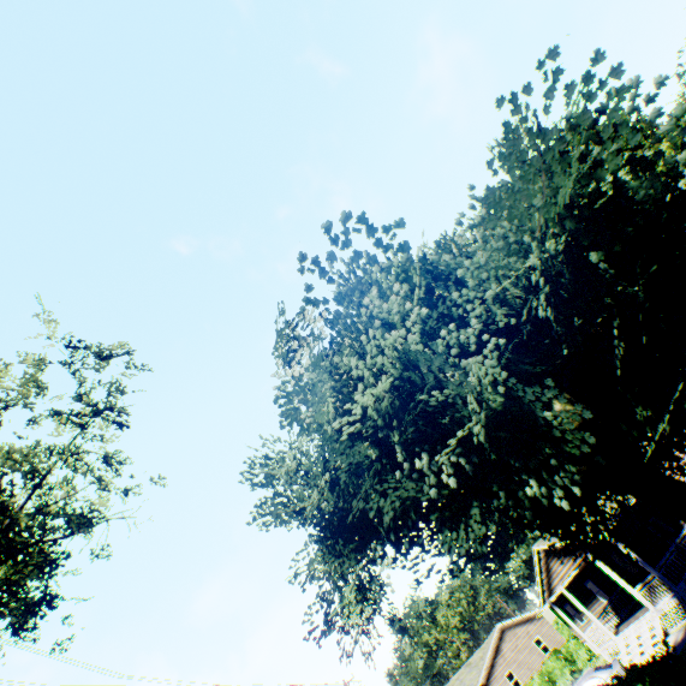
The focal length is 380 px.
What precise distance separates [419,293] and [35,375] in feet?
44.4

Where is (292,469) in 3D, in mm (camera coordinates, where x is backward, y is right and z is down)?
(-11892, -1576, 3904)

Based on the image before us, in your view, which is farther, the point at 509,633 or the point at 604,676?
the point at 509,633

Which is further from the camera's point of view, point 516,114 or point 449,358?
point 449,358

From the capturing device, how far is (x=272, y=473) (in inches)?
492

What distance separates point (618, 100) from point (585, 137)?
474 millimetres

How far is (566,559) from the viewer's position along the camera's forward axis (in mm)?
24658

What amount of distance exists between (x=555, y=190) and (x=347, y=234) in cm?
503

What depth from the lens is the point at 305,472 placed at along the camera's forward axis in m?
11.7

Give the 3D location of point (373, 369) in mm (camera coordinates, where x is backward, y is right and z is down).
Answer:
(-8008, 611, 549)

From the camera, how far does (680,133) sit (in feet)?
17.6

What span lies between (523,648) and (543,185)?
2136 inches

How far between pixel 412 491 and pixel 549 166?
6.08 m

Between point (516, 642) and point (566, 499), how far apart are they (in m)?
44.4

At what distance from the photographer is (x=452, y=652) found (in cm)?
7510

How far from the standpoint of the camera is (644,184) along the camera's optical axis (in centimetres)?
539

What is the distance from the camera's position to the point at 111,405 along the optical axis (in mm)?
14506

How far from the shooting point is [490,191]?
6.22 meters

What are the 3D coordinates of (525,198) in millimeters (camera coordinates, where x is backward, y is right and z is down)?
(-5914, 2759, -2185)

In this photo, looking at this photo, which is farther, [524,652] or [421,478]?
[524,652]

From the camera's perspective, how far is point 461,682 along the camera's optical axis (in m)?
42.8

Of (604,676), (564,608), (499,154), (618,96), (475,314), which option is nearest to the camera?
(618,96)

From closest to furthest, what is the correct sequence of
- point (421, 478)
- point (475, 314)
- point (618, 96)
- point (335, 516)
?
point (618, 96)
point (475, 314)
point (421, 478)
point (335, 516)
